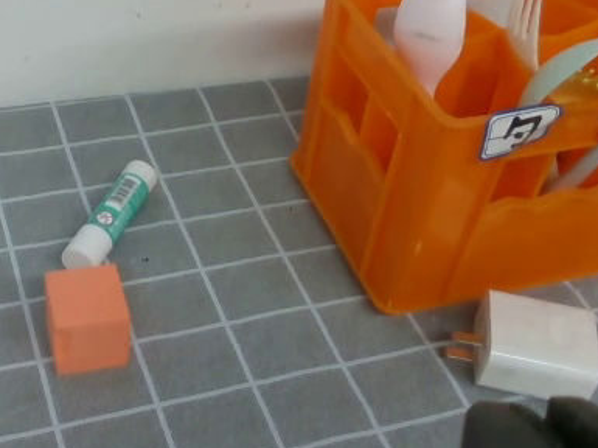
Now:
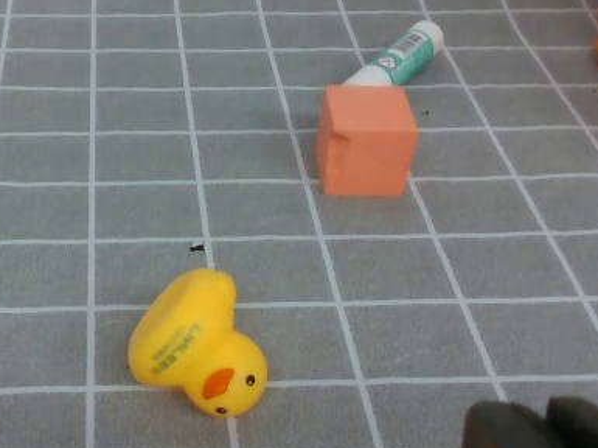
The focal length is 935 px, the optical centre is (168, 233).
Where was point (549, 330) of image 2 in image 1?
out of view
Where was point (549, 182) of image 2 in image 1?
[253, 325]
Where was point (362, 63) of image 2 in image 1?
[86, 209]
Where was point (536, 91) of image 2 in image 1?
[241, 216]
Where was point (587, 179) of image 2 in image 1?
[285, 314]
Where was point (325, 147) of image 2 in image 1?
[51, 335]
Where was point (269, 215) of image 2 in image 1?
[7, 410]
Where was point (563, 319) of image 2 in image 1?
out of view
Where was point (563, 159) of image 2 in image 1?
[265, 294]
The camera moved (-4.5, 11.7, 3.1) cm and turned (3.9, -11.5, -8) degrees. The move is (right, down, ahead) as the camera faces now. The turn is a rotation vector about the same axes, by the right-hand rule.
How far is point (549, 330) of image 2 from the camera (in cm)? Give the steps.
Same point in image 1: out of view, so can't triangulate
Depth ≈ 36.6 cm
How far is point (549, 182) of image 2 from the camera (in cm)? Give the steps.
Same point in image 1: (253, 325)
Lens distortion: small
With the camera's turn undone = (253, 325) rotated by (-3.9, 11.5, 8) degrees = (430, 420)
Shift in y = 420 − 182 = 238 px
Pixels from centre = 420 − 233 = 187 px
Depth = (focal length × move down − pixels from centre × move ahead) / shift = (935 × 11.7 − 187 × 3.1) / 238 = (10939.5 − 579.7) / 238 = 10359.8 / 238 = 43.5 cm
